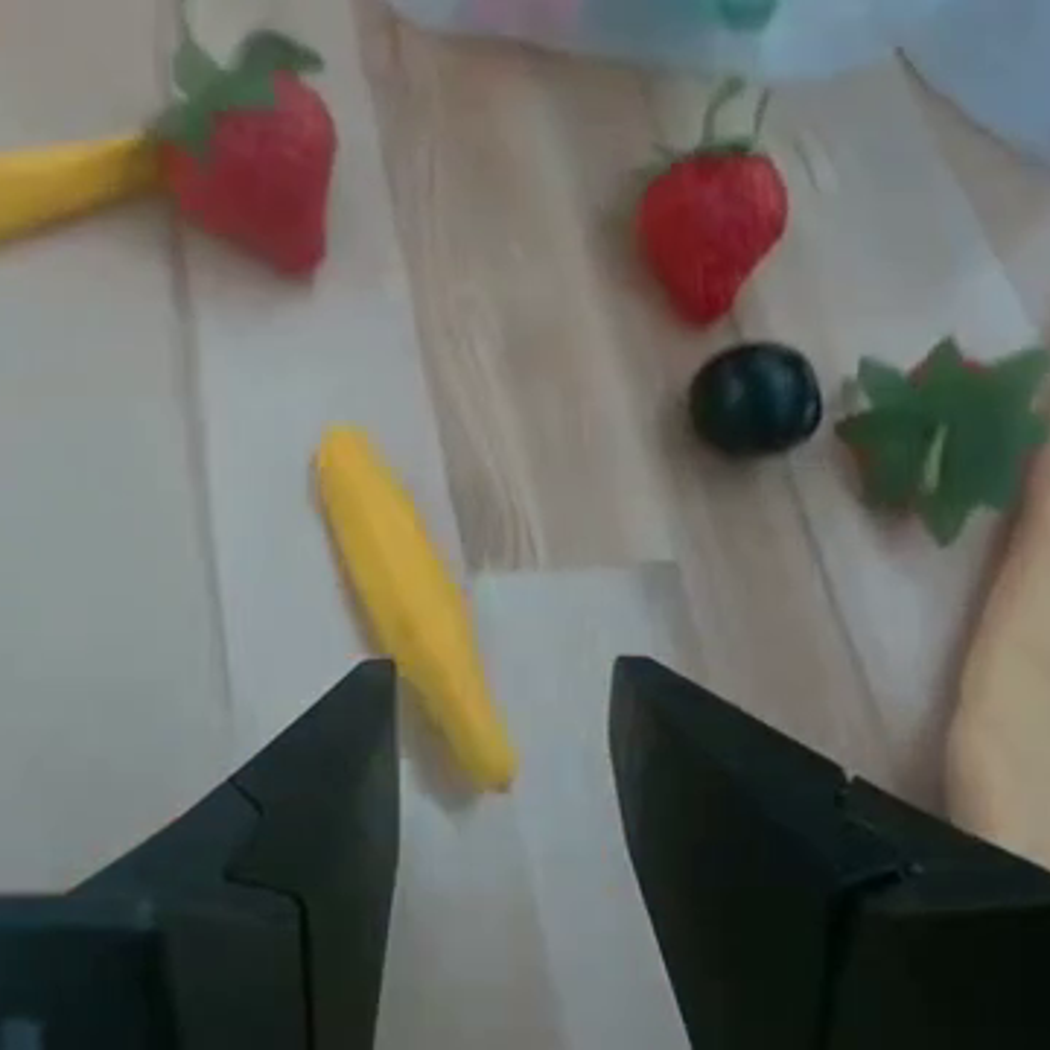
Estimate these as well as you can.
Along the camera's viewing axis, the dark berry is eighteen centimetres out.
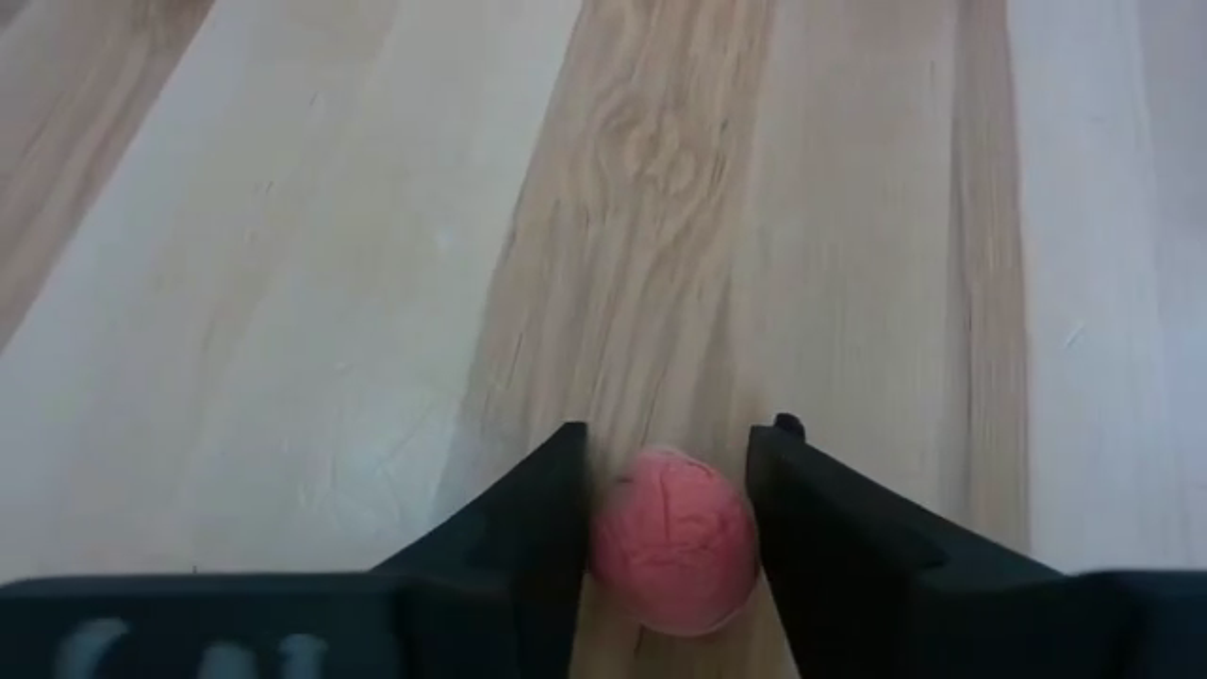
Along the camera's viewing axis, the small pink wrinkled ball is nine centimetres out.
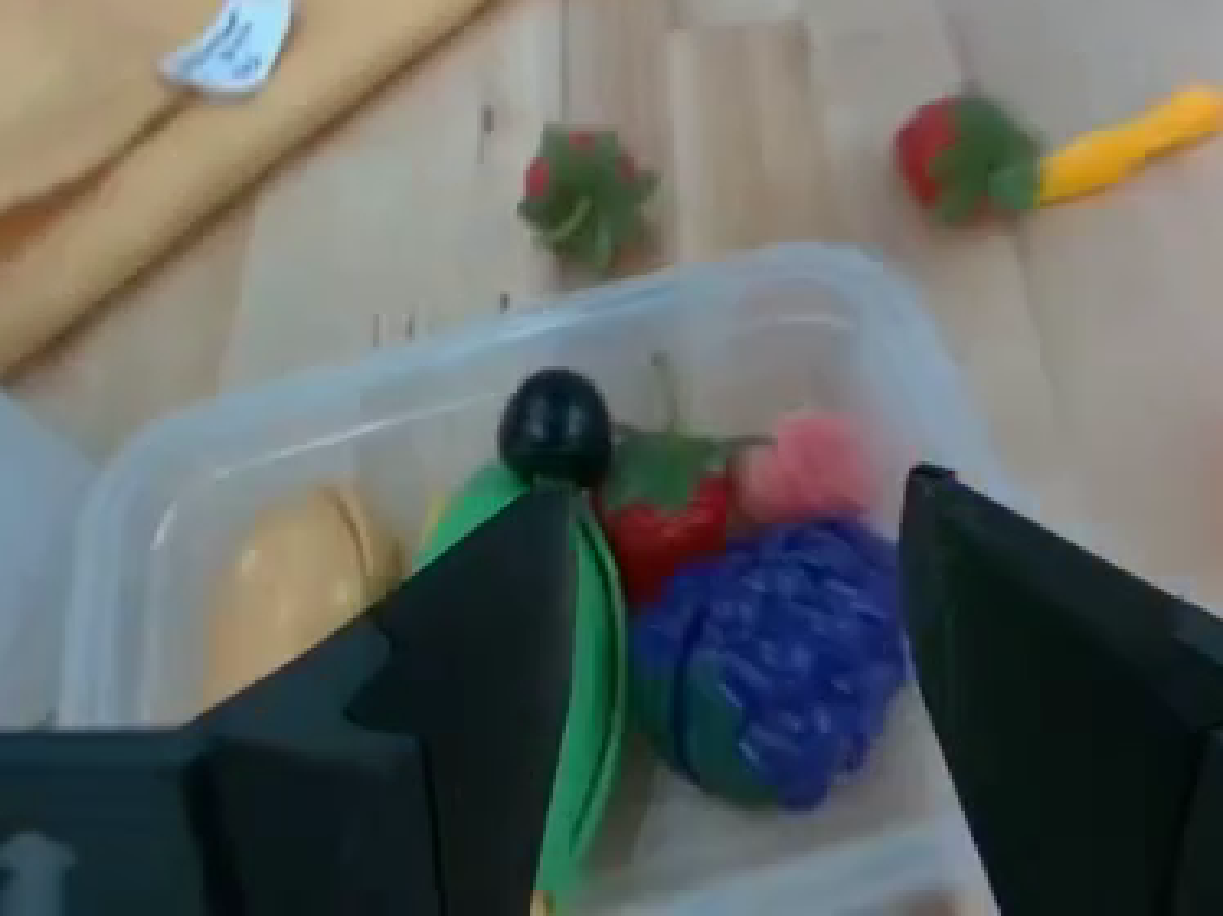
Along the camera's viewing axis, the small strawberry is twenty-eight centimetres out.
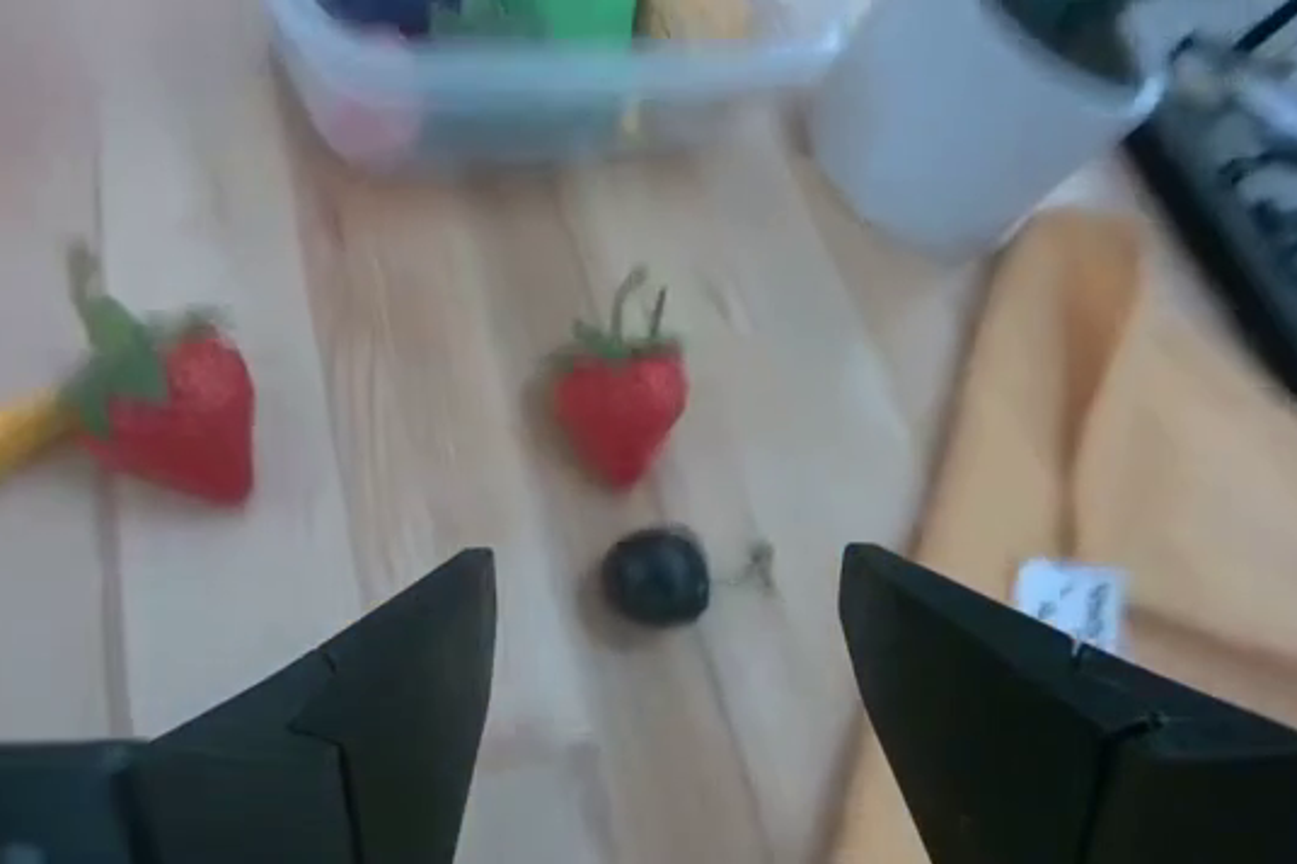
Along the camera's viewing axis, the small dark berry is seventeen centimetres out.
